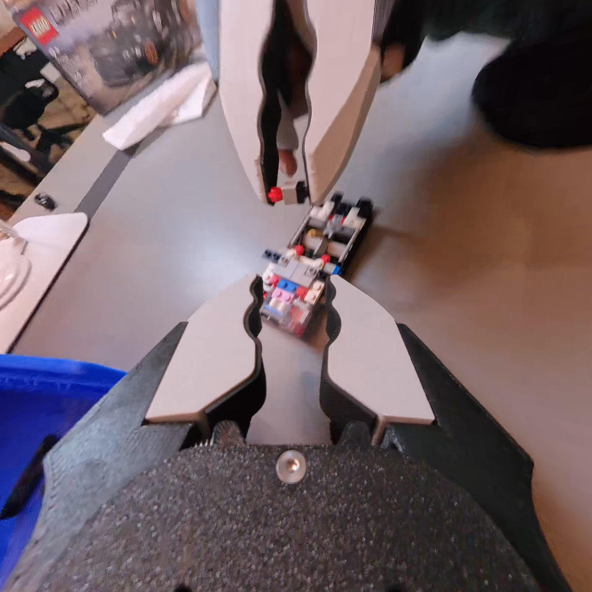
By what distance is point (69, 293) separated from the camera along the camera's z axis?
274 mm

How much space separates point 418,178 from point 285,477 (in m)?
0.239

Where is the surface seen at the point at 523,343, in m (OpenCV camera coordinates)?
(0.132, 0.027, 0.144)

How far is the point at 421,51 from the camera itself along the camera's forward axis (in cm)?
27.7

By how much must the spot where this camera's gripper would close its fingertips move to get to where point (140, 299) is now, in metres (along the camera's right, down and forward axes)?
(-0.150, 0.013, 0.099)

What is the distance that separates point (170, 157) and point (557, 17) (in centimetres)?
38.7

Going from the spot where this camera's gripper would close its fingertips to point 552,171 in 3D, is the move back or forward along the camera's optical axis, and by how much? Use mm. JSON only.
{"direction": "forward", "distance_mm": 39}

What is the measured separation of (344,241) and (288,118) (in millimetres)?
92

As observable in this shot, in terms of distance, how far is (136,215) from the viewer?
0.996ft

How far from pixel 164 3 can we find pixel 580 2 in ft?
1.860

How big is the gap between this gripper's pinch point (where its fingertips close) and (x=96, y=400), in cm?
19.6

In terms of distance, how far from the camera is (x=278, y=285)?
0.185 metres

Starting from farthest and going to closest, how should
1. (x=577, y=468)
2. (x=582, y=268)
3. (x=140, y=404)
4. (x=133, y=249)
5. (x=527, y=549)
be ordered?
(x=133, y=249)
(x=582, y=268)
(x=577, y=468)
(x=140, y=404)
(x=527, y=549)

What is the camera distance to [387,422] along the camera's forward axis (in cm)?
6.2

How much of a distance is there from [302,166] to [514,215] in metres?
0.187

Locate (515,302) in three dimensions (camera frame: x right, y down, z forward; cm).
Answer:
(13.6, 0.4, 15.4)

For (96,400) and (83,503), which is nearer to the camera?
(83,503)

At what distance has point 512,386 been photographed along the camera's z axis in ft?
0.451

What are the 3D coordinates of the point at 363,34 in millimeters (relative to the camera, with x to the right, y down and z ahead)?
(25, -96, 91)

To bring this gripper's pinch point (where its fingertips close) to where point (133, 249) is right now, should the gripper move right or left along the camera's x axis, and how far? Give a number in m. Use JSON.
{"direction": "left", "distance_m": 0.180}

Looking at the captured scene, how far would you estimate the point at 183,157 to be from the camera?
33.1cm

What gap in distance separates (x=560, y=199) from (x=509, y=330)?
0.107m

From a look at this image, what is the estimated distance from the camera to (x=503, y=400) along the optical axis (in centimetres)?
13.6

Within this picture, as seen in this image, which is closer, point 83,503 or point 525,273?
point 83,503

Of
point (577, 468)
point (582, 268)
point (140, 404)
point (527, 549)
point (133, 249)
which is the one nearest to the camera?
point (527, 549)

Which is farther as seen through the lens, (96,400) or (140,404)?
(96,400)

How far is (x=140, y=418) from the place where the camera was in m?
0.061
